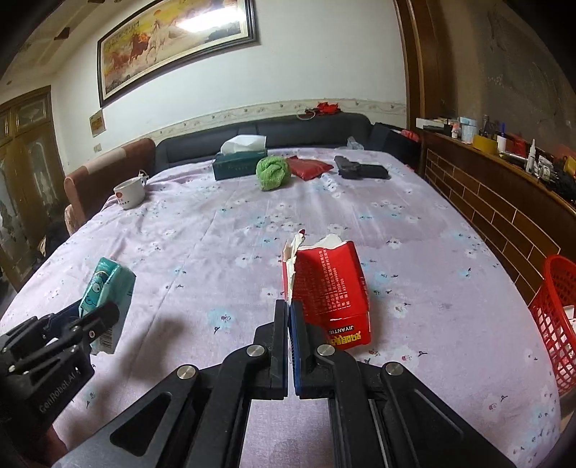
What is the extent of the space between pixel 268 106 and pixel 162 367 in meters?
1.841

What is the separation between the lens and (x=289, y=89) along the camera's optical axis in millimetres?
1408

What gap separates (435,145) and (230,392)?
49.58 inches

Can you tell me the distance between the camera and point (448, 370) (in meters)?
0.115

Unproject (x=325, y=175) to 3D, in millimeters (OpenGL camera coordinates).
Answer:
(92, 163, -464)

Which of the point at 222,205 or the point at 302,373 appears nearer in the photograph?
the point at 302,373

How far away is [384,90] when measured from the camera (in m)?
1.280

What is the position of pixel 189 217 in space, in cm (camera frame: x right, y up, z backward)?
(-16.9, 5.5, -36.7)

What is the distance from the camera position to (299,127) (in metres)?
1.375

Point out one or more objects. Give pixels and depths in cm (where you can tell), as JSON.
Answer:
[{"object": "red basket", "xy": [556, 316]}, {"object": "green towel ball", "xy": [273, 172], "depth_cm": 41.8}]

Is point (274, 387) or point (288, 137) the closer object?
point (274, 387)

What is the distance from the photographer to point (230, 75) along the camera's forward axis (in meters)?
1.362

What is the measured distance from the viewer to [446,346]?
132mm

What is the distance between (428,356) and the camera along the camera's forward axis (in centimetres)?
13.1

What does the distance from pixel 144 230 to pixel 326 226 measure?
322mm

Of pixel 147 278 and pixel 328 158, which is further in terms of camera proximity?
pixel 328 158

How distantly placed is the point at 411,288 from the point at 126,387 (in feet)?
0.917

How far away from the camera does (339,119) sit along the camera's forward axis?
1342 mm
